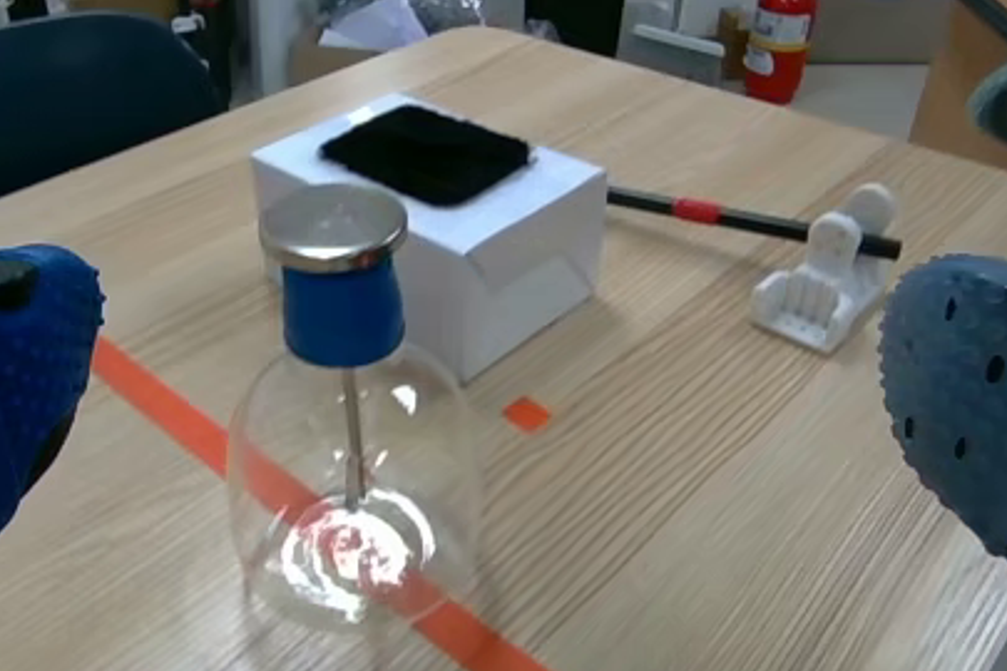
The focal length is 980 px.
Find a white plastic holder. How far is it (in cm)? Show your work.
Position in the image: (811, 304)
Opposite edges: (783, 334), (895, 207)
Span in pixels = sqrt((895 - 783)^2 + (334 - 207)^2) = 169 px
Real span ≈ 9.4 cm
Depth = focal length * real span / span in pixels = 980 * 9.4 / 169 = 54.5 cm
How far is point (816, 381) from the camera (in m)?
0.481
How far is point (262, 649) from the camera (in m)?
0.357
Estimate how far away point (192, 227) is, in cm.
61.8
